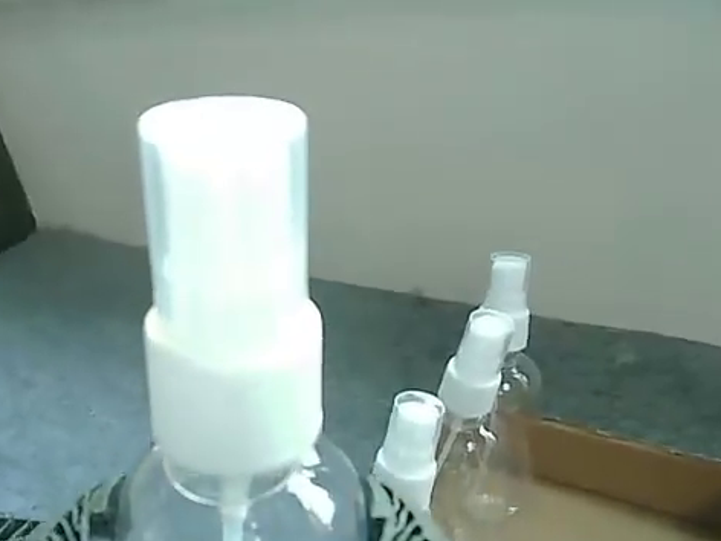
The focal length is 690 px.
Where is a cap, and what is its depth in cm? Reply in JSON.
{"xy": [507, 295], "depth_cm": 29.8}
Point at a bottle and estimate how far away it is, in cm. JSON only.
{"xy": [242, 523], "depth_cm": 10.0}
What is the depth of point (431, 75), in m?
0.452
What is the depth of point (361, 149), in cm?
51.0
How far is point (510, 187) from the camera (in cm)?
46.5
